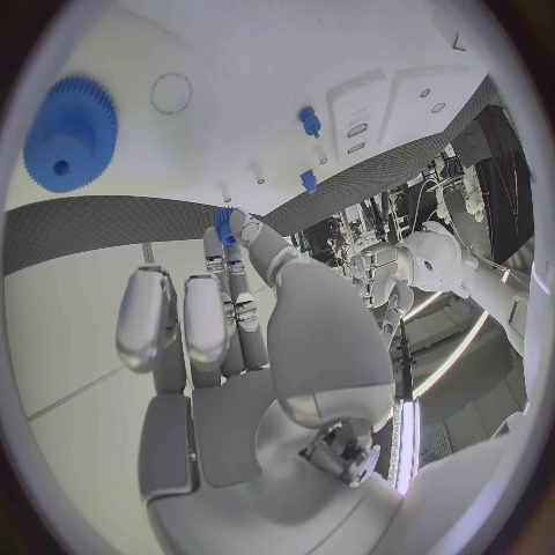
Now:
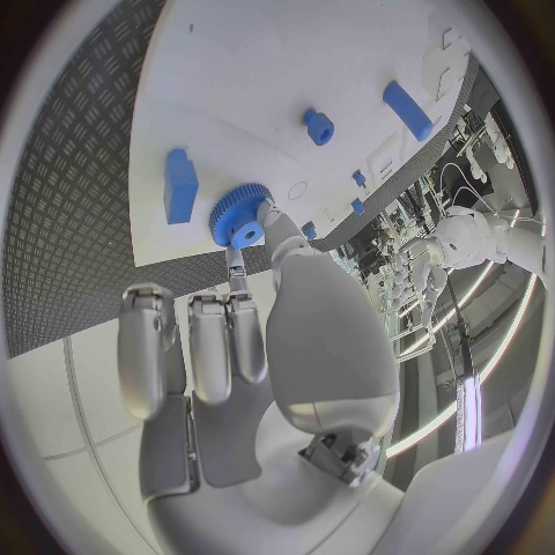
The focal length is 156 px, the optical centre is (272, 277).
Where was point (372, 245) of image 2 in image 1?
[328, 245]
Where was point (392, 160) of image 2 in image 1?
[368, 124]
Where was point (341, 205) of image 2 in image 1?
[283, 168]
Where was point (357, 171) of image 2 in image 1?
[309, 109]
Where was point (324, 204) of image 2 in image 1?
[249, 150]
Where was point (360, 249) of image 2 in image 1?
[315, 245]
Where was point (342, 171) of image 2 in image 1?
[278, 92]
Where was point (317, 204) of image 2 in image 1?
[234, 144]
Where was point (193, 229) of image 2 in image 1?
out of view
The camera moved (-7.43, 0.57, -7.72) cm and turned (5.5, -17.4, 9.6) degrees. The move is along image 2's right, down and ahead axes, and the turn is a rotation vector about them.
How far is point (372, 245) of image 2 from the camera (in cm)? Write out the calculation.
Match in image 1: (328, 245)
Lens distortion: too large to triangulate
Estimated depth ≈ 159.2 cm
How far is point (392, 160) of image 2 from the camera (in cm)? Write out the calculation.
Match in image 1: (368, 124)
Lens distortion: too large to triangulate
Estimated depth ≈ 17.8 cm
